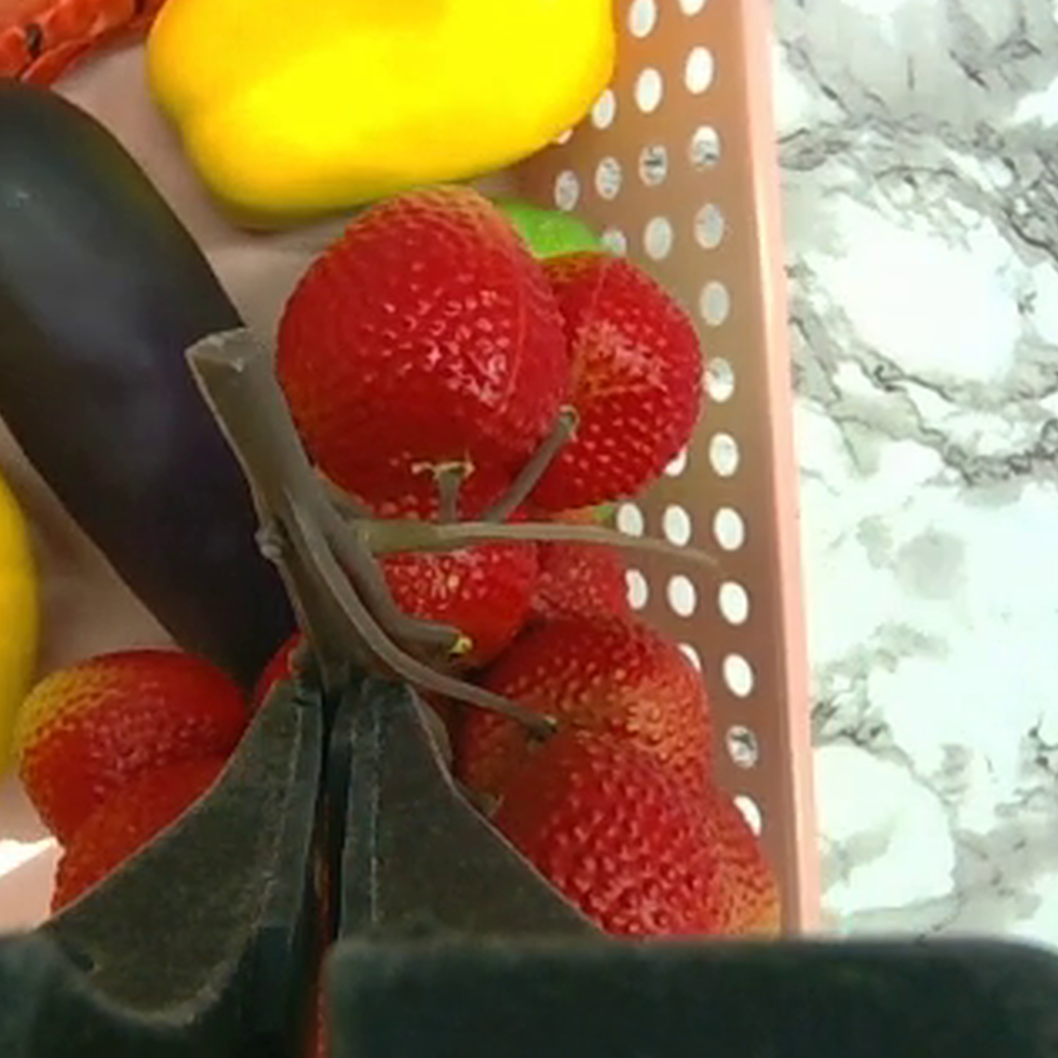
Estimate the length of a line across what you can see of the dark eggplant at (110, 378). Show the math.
Actual span ~ 4.5 cm
Edge pixels: (18, 437), (230, 303)
Span in the image = sqrt((230 - 18)**2 + (437 - 303)**2) = 251 px
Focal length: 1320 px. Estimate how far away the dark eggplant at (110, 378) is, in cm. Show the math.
Distance = focal length * actual span / span in the image = 1320 * 4.5 / 251 = 23.7 cm
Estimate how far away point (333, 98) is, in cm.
23.7
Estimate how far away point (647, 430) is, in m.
0.172
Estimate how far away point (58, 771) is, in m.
0.193
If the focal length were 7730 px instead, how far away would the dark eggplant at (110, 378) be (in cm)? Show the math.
Distance = focal length * actual span / span in the image = 7730 * 4.5 / 251 = 138.6 cm
